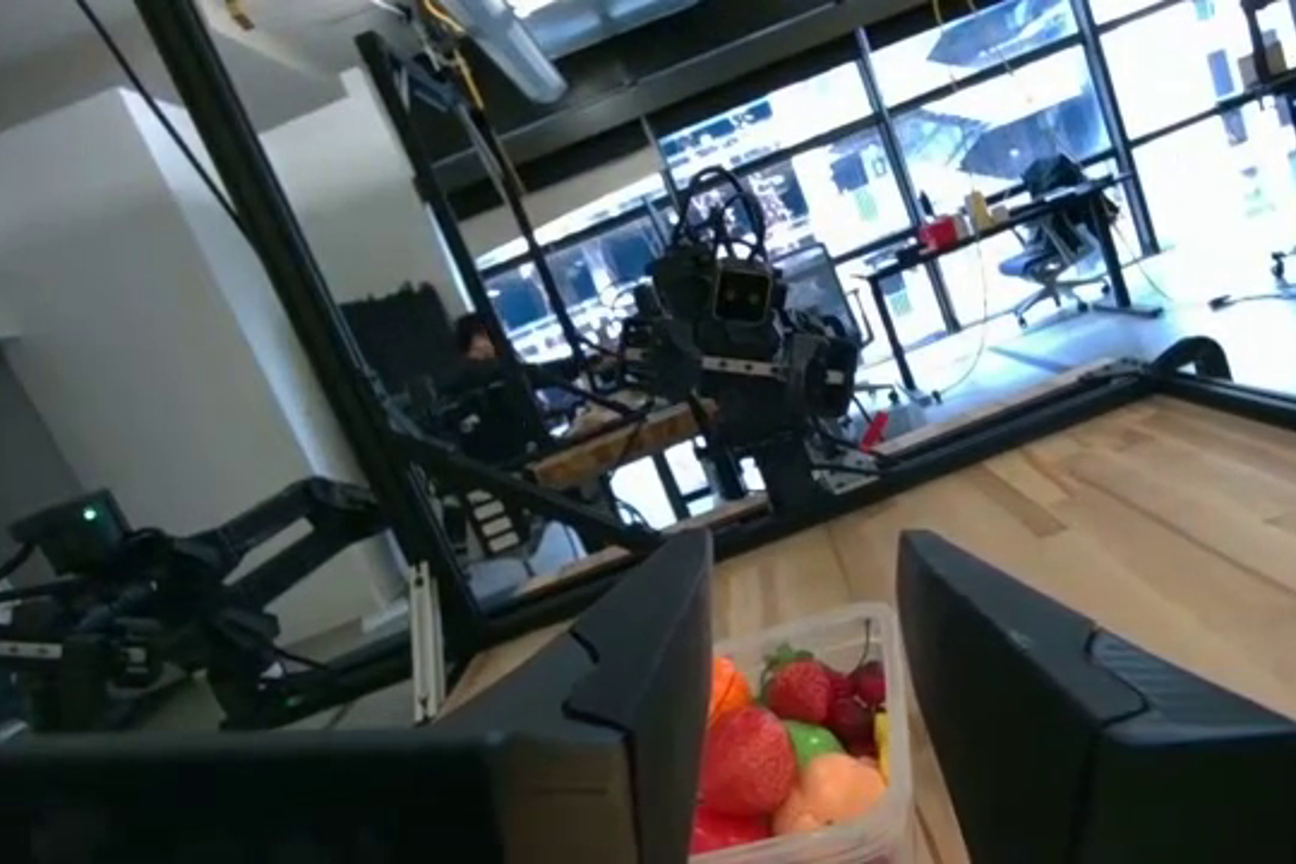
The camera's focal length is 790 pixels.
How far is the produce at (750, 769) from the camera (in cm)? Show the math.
Real span ≈ 4.4 cm
Endpoints: (750, 706), (750, 814)
Span in the image = 814 - 706 = 108 px
Distance from the camera = focal length * real span / span in the image = 790 * 4.4 / 108 = 32.2 cm
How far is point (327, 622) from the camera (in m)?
3.72
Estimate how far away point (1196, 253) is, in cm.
417.9
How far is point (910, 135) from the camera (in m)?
4.31
